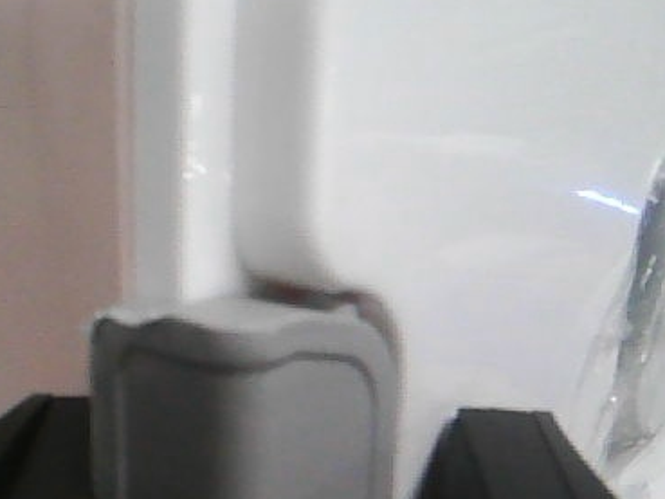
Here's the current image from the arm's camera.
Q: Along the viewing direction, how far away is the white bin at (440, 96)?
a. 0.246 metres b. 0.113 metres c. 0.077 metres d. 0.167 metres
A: b. 0.113 metres
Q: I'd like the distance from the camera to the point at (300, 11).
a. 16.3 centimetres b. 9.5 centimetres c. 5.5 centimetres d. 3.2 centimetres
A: b. 9.5 centimetres
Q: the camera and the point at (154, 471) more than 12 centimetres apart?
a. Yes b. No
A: b. No
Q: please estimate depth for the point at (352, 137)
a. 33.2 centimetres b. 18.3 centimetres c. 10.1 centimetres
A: c. 10.1 centimetres
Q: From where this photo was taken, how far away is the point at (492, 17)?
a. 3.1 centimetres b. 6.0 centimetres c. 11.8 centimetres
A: c. 11.8 centimetres
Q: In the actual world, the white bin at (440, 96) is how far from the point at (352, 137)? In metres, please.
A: 0.017 metres
